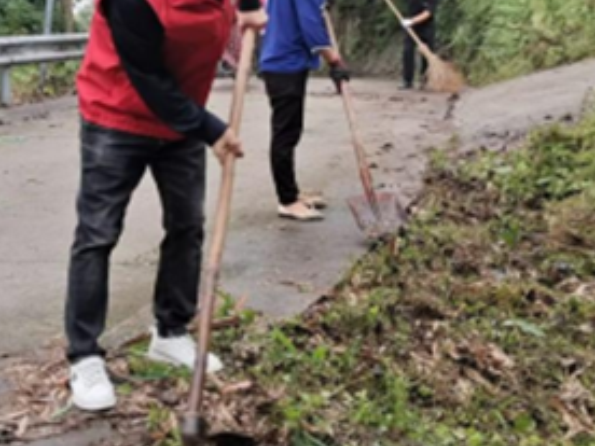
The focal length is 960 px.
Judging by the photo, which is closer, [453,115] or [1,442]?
[1,442]

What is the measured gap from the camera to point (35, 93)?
11.9 meters

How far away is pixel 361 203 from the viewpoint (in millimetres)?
5920

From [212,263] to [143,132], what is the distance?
56 cm

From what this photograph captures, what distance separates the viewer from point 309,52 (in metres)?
6.03

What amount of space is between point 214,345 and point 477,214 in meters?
2.84

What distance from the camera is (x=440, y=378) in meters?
3.82

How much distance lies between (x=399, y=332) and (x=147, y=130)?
148 centimetres

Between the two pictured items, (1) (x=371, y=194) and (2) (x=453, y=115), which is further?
(2) (x=453, y=115)

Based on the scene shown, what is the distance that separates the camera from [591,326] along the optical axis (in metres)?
4.58

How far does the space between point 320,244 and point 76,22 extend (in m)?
14.6

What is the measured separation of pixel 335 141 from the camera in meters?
9.35

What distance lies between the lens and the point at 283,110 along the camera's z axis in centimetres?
610

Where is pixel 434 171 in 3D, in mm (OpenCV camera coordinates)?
(1088, -419, 7693)

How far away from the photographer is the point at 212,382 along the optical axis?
11.7ft

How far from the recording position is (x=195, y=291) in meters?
3.91

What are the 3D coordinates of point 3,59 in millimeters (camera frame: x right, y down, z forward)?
(-3331, -1851, 10597)

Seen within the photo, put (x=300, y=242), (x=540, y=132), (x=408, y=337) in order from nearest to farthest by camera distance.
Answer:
(x=408, y=337) < (x=300, y=242) < (x=540, y=132)

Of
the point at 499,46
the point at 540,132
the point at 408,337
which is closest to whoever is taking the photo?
the point at 408,337

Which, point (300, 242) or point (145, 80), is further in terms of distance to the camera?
point (300, 242)

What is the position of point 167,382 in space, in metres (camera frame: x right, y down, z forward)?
(-0.50, 0.61, 3.71)

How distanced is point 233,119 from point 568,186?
3.76 m

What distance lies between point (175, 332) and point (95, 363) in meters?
0.48
